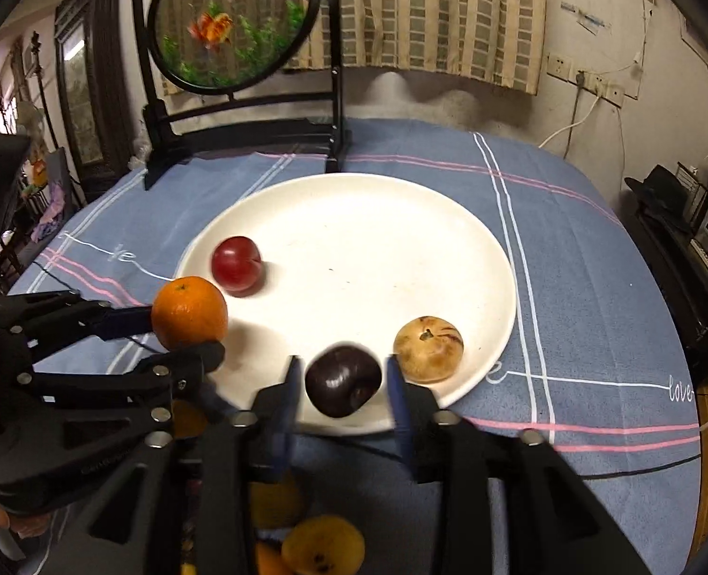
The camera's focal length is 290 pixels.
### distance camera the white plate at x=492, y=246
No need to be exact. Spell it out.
twenty-two centimetres

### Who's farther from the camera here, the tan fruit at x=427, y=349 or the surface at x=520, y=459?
the tan fruit at x=427, y=349

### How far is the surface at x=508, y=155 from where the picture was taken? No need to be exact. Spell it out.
thirty-nine centimetres

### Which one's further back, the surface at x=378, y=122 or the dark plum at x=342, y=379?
the surface at x=378, y=122

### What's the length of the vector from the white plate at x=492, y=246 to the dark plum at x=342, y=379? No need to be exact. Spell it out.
seventeen centimetres

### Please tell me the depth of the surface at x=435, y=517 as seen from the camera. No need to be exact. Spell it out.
eleven centimetres

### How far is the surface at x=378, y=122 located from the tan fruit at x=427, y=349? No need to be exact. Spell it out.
forty-nine centimetres

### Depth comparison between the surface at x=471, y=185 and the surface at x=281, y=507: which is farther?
the surface at x=471, y=185

